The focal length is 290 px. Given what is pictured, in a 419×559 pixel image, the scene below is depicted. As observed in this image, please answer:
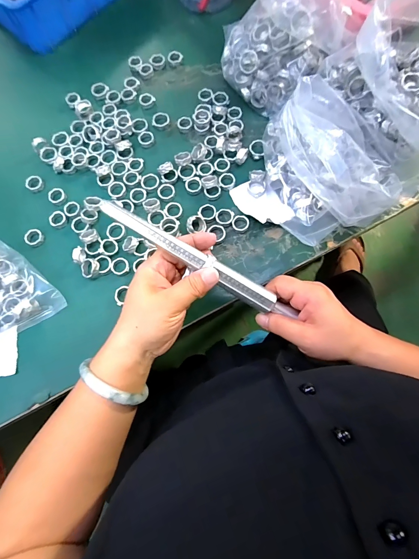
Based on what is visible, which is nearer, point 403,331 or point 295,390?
point 295,390

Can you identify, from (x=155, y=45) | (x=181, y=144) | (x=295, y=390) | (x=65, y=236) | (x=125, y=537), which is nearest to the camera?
(x=125, y=537)

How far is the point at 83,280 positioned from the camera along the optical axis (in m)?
0.342

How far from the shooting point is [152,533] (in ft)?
0.513

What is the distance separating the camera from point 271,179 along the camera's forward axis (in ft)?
1.164

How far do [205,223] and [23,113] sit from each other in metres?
0.316

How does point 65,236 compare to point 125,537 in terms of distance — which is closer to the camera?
point 125,537

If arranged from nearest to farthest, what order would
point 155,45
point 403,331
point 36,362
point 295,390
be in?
point 295,390 < point 36,362 < point 155,45 < point 403,331

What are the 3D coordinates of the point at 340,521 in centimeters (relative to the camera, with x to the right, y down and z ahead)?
(6.4, 11.8, 14.0)

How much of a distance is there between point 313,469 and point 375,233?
3.730 ft

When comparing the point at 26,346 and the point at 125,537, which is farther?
the point at 26,346

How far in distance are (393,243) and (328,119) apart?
3.078 ft

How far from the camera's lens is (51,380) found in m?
0.315

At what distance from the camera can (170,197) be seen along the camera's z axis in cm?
37.1

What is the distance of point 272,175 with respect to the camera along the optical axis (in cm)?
35.5

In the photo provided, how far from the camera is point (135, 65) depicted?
1.416 feet

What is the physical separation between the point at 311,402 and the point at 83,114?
1.479ft

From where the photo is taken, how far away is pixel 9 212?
371 millimetres

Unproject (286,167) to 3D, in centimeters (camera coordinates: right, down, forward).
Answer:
(9.1, -13.3, 35.1)

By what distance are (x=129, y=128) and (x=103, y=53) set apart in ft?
0.523

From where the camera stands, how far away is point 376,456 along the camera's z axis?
16.4 centimetres

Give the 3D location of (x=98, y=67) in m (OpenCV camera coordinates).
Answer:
(-0.167, -0.318, 0.441)
